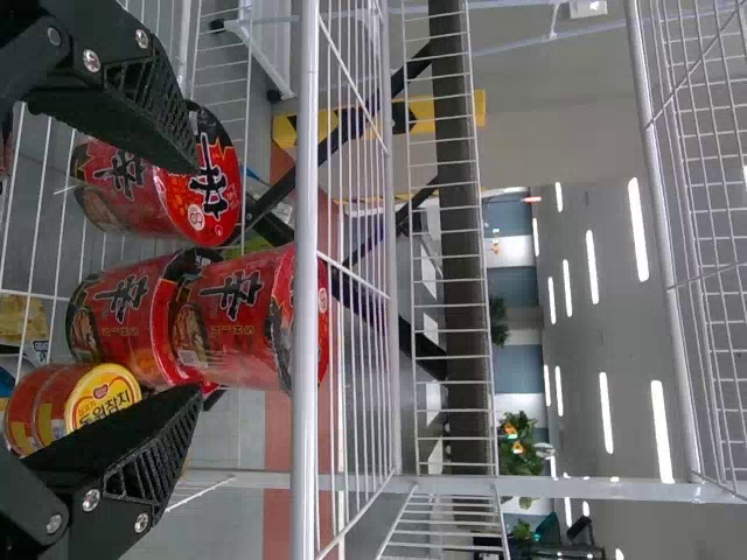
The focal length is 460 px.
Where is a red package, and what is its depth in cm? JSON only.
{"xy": [231, 326], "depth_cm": 35.5}
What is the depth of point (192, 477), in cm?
49.7
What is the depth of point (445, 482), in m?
0.443
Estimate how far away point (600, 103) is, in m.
1.538
